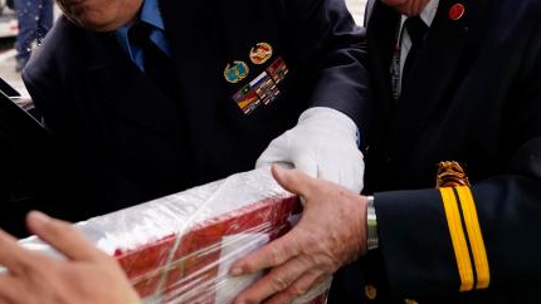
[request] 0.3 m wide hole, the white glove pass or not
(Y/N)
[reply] Y
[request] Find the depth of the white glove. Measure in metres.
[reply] 1.33 m
